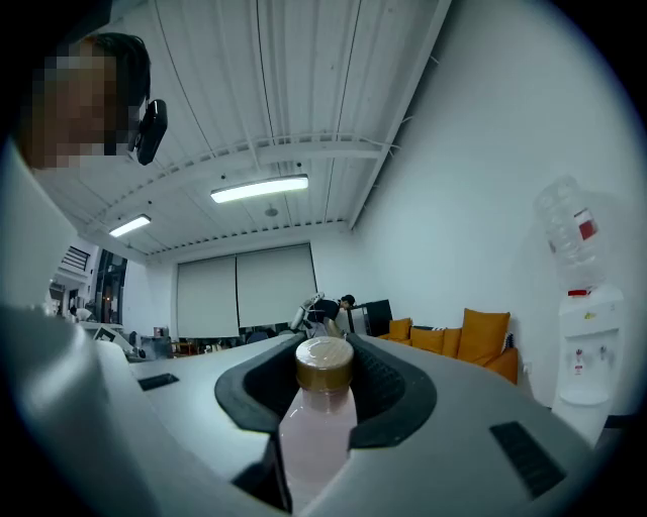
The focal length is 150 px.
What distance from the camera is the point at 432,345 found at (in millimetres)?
1124

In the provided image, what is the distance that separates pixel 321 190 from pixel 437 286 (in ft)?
6.98

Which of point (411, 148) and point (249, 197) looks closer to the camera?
point (411, 148)

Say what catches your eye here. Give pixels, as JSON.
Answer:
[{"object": "bottle", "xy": [315, 433]}]

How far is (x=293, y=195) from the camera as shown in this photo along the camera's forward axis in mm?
2378

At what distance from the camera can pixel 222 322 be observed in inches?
108.86

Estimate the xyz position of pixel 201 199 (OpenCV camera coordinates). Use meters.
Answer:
(-1.969, -0.934, 1.907)

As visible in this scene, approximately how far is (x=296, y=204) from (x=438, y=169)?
86.29 inches

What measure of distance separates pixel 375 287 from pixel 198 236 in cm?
394.0

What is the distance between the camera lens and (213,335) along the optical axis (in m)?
2.64

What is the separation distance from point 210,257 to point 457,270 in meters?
4.42

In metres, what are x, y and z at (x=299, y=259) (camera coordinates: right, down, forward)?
(-0.608, 0.008, 3.375)

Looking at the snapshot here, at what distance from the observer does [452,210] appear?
40.62 inches

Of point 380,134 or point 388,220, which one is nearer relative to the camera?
point 380,134

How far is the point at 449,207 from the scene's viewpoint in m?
1.06

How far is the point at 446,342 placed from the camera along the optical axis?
98.8 cm

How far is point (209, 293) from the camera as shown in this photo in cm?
292.7

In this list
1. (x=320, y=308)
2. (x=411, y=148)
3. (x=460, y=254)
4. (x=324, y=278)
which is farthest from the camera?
(x=324, y=278)
